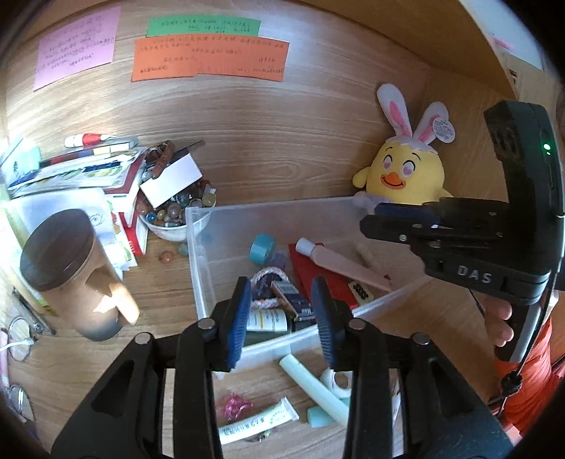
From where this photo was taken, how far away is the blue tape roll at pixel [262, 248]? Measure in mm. About 247 mm.
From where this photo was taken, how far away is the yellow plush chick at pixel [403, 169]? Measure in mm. About 311 mm.
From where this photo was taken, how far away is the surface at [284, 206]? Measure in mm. About 262 mm.
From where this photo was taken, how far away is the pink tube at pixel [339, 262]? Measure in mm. About 263 mm.
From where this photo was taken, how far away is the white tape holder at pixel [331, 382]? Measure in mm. About 154 mm.
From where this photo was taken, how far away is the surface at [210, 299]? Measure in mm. About 217 mm.
